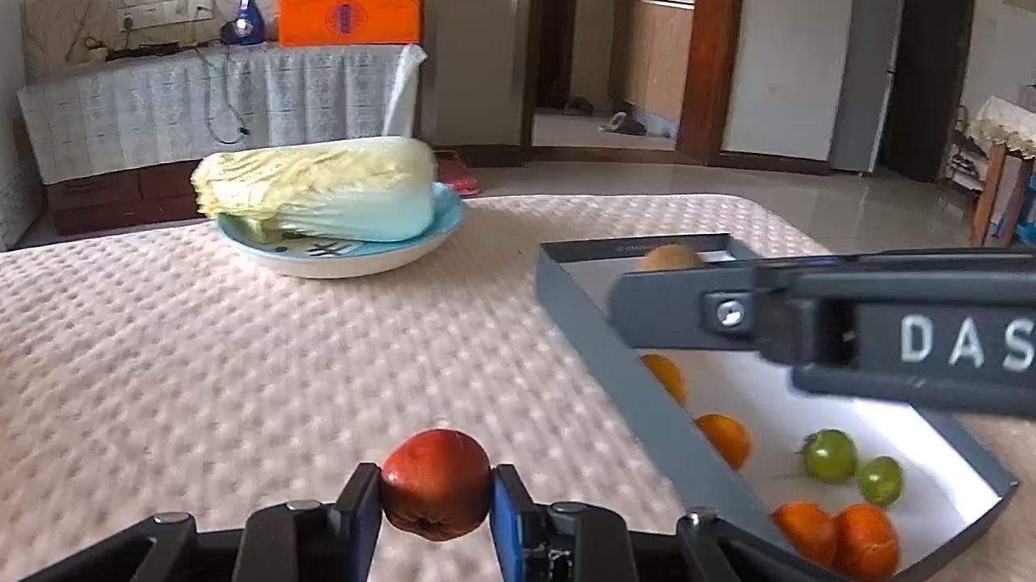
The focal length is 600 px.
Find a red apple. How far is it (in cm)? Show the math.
Pixel: (436, 493)
Endpoints: (436, 429), (436, 541)
Size in the image = 541 - 429 = 112 px
Physical size ≈ 2.7 cm
Distance = focal length * physical size / size in the image = 600 * 2.7 / 112 = 14.5 cm
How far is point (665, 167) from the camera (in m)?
2.555
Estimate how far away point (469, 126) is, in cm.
219.4
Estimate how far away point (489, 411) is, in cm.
31.9
